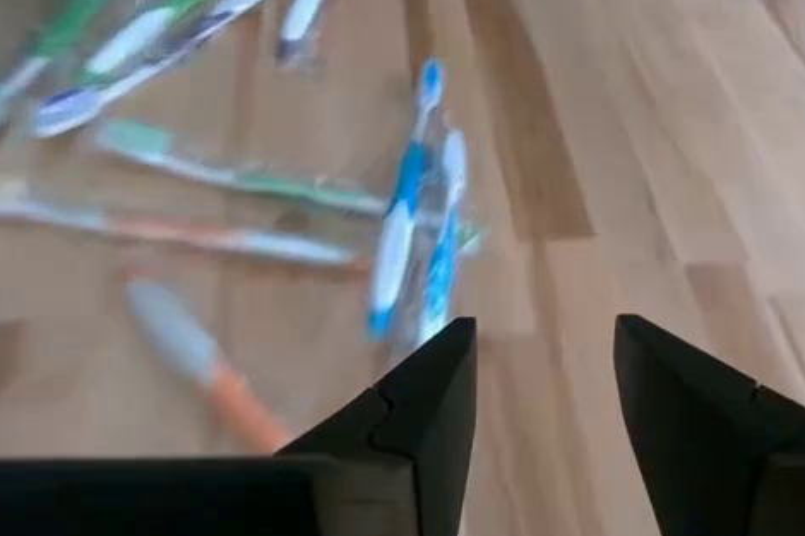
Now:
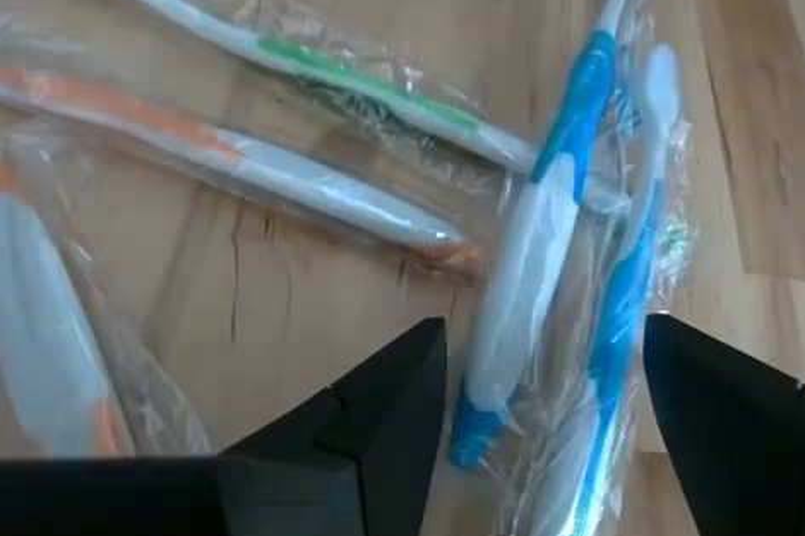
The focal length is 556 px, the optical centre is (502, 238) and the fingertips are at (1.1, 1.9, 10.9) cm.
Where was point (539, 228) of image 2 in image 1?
[395, 237]
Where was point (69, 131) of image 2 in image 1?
[152, 244]
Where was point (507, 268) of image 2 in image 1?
[381, 259]
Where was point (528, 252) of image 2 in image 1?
[390, 250]
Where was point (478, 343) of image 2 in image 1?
[371, 292]
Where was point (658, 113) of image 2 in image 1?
[451, 171]
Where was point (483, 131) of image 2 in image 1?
[361, 198]
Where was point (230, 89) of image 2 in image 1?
[224, 206]
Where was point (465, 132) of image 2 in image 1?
[351, 202]
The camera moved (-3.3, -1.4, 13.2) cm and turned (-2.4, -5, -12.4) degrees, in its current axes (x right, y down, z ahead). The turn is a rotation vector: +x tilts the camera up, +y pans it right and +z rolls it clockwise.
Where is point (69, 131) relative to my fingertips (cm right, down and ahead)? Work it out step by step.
In image 1: (152, 244)
Lens distortion: small
Without the rotation = (152, 244) rotated by (2.4, 5, 12.4) degrees = (224, 154)
Shift in x = 224 - 69 = 155 px
Pixels from centre = 224 - 502 = -278 px
Depth = (focal length * move right - pixels from centre * move ahead) / shift = (556 * (-3.3) - (-278) * 13.2) / 155 = (-1834.8 - (-3669.6)) / 155 = 1834.8 / 155 = 11.8 cm
Right of the camera = (x - centre x) * depth / focal length = (69 - 502) * 11.8 / 556 = -9.2 cm
Down from the camera = (y - centre y) * depth / focal length = (131 - 238) * 11.8 / 556 = -2.3 cm
Offset = (right, down, depth) - fingertips = (-9.2, -2.3, 11.8) - (1.1, 1.9, 10.9) = (-10.3, -4.2, 0.9) cm
Is that point where the fingertips would close? no
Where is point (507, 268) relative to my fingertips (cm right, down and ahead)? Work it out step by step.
In image 1: (381, 259)
Lens distortion: small
Without the rotation = (381, 259) rotated by (2.4, 5, 12.4) degrees = (431, 215)
Shift in x = 431 - 507 = -76 px
Pixels from centre = 431 - 502 = -71 px
Depth = (focal length * move right - pixels from centre * move ahead) / shift = (556 * (-3.3) - (-71) * 13.2) / (-76) = (-1834.8 - (-937.2)) / (-76) = -897.6 / (-76) = 11.8 cm
Right of the camera = (x - centre x) * depth / focal length = (507 - 502) * 11.8 / 556 = 0.1 cm
Down from the camera = (y - centre y) * depth / focal length = (268 - 238) * 11.8 / 556 = 0.6 cm
Offset = (right, down, depth) - fingertips = (0.1, 0.6, 11.8) - (1.1, 1.9, 10.9) = (-1.0, -1.3, 0.9) cm
Is that point where the fingertips would close? maybe
